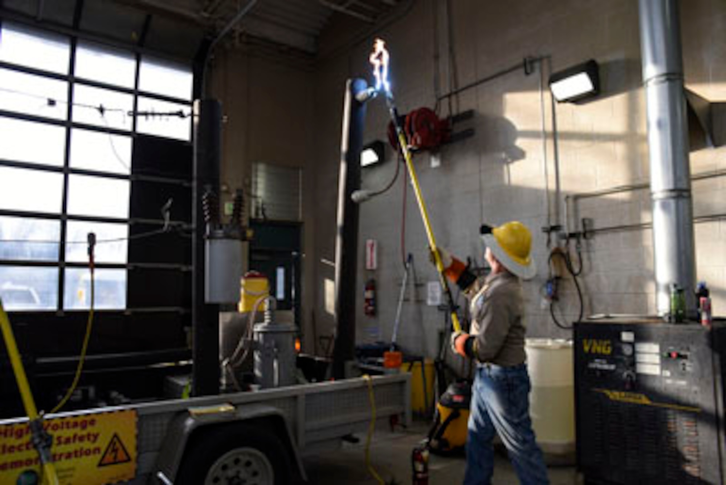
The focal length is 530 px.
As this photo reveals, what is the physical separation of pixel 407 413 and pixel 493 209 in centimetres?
298

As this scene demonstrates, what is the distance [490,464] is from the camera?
310cm

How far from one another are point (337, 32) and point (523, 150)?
4387 millimetres

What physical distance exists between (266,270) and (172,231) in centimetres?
279

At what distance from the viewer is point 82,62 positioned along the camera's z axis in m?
5.89

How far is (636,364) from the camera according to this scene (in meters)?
3.37

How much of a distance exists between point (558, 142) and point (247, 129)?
16.1 feet

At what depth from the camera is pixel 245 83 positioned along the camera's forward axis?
8.40 meters

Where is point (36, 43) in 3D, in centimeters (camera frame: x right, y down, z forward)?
(-356, -217, 577)

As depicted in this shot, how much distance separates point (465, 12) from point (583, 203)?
293 cm

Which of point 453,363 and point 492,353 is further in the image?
point 453,363

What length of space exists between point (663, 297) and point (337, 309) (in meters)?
2.28

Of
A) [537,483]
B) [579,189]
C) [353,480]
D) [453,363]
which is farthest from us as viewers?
[453,363]

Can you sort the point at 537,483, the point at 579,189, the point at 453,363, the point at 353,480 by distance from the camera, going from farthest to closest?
the point at 453,363 → the point at 579,189 → the point at 353,480 → the point at 537,483

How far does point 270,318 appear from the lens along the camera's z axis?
11.2ft

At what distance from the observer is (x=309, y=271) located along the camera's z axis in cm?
879

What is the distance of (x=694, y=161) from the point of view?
435cm

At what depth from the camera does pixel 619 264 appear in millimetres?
4750

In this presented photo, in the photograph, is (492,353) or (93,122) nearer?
(492,353)

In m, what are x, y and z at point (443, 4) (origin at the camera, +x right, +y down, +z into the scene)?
(1.02, -3.04, 6.76)

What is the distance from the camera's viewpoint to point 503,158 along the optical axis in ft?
19.1

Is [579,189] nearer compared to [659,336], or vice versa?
[659,336]

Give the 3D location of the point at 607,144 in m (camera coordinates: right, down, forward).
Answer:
(2.27, -0.91, 4.93)
